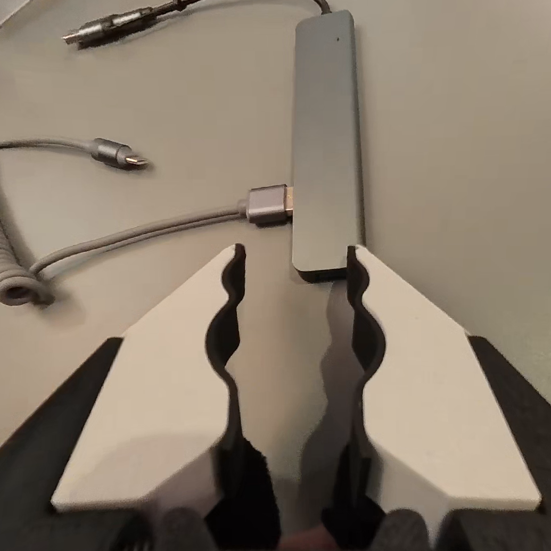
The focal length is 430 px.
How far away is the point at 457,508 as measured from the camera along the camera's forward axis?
5.9 cm

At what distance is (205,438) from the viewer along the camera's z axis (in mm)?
71

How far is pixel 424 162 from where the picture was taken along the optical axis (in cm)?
17.5

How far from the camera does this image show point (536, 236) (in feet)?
0.487

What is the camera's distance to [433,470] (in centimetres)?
6.4

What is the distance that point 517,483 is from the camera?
6.1 cm

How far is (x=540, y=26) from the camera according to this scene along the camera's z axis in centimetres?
18.4

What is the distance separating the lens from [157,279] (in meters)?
0.193
